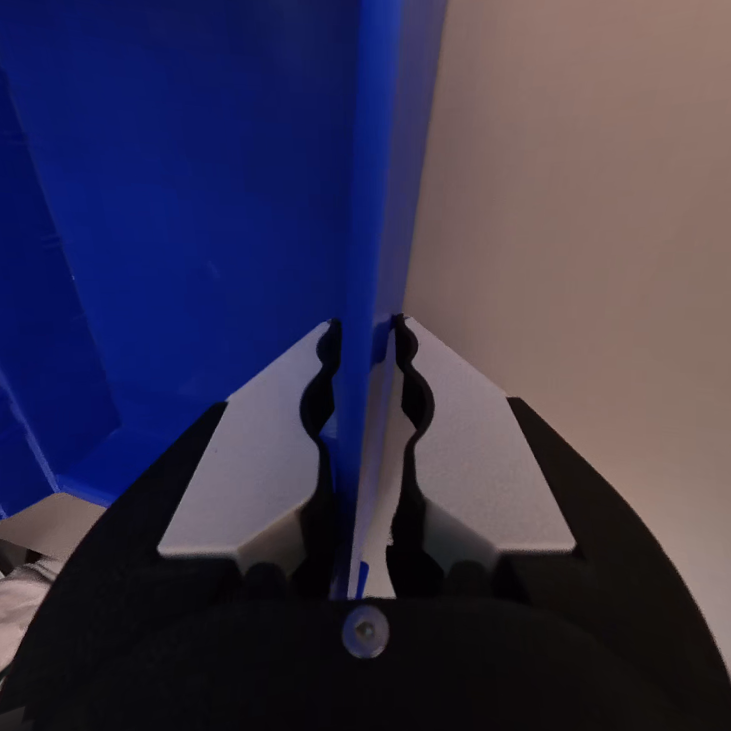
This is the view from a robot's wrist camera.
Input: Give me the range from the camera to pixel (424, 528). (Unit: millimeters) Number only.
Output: 72
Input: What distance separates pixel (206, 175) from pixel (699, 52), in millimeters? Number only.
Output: 167
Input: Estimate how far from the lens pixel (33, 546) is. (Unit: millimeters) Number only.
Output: 478
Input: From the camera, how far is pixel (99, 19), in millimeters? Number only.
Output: 144
